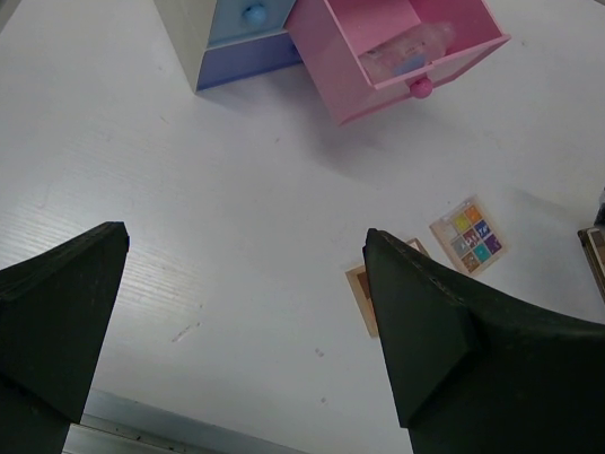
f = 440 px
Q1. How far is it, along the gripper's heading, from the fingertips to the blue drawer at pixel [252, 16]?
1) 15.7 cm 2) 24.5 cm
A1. 2

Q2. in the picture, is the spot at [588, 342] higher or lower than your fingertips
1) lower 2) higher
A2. 1

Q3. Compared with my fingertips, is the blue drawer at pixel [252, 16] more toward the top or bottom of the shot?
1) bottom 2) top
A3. 2

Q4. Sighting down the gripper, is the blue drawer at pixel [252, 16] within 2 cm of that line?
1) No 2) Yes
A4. 1

